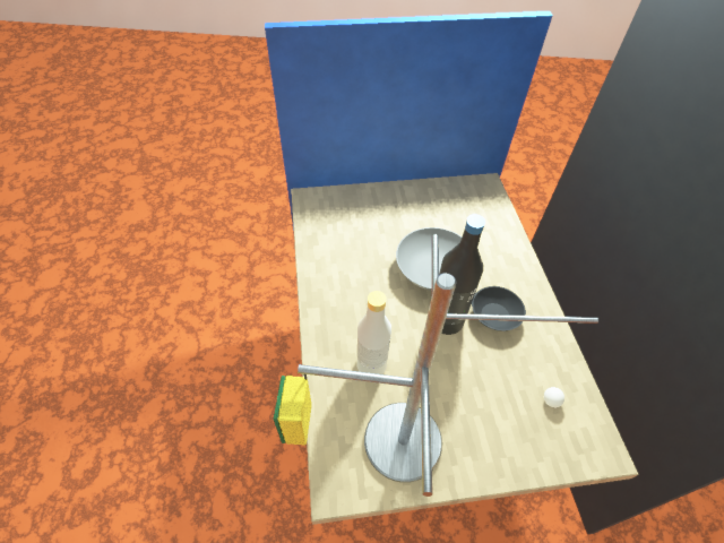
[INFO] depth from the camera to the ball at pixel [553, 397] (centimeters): 86.6
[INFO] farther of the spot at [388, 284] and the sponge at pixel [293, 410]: spot at [388, 284]
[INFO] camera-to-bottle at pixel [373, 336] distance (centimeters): 80.1
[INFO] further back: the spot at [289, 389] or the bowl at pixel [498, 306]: bowl at pixel [498, 306]
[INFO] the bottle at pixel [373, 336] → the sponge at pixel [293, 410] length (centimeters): 21.2
